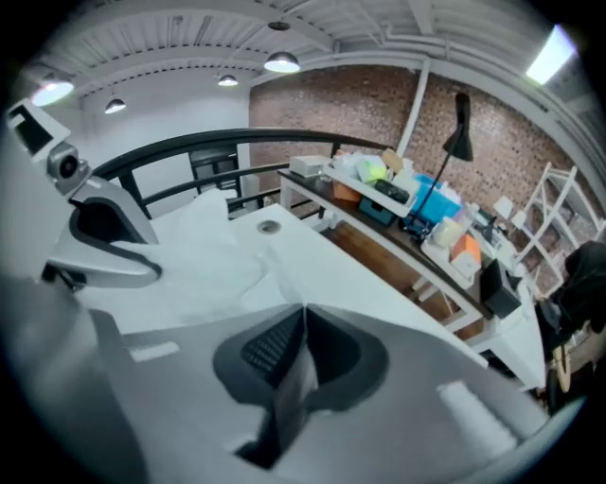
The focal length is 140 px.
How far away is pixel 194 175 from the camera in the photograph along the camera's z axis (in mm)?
4496

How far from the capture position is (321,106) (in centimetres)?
246.9

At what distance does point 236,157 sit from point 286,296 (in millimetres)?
6738

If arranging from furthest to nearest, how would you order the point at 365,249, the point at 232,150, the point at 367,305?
the point at 232,150
the point at 365,249
the point at 367,305

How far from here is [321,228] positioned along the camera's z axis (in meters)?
1.610

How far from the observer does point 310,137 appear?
0.867 meters

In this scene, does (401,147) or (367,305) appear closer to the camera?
(367,305)

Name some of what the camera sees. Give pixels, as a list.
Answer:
- pillowcase (208, 268)

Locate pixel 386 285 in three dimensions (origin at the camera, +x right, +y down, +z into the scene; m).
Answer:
(0.185, 0.112, 0.287)

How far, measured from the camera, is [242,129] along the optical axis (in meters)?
0.576

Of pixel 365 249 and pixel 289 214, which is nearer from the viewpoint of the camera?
pixel 289 214

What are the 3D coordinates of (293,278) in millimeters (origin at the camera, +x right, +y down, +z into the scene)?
(-24, 87, 281)

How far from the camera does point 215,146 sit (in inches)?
21.34

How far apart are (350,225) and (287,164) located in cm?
118.1

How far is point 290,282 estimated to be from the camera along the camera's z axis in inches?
10.78

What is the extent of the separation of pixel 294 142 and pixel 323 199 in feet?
12.195

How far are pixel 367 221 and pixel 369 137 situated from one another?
2.530 meters

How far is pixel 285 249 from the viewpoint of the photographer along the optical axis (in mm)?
337
